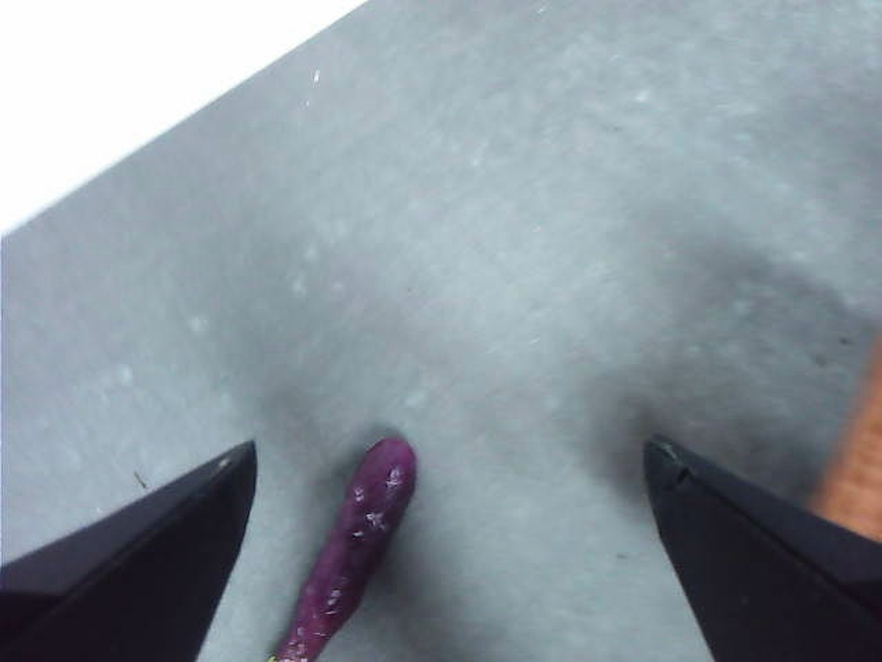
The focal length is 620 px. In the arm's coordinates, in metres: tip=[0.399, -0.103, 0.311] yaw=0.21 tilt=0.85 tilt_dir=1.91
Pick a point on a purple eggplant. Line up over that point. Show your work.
Purple eggplant: at (383, 482)
Going straight down, the gripper lands at: (523, 593)
Error right in the picture ≈ -0.080 m
Error up in the picture ≈ 0.061 m
Picture right, in the arm's axes = (cos(yaw), sin(yaw)) = (cos(0.21), sin(0.21)) = (0.978, 0.208)
Picture up, in the arm's axes = (-sin(yaw), cos(yaw)) = (-0.208, 0.978)
Move = error right × picture right + error up × picture up = -0.080 × (0.978, 0.208) + 0.061 × (-0.208, 0.978) = (-0.091, 0.043) m
Goal = tip + move = (0.399, -0.103) + (-0.091, 0.043) = (0.308, -0.060) m
Distance to move = √((-0.091)² + 0.043²) = 0.101 m
Lined up already (within 0.02 m)? 0.101 ≥ 0.02, so no
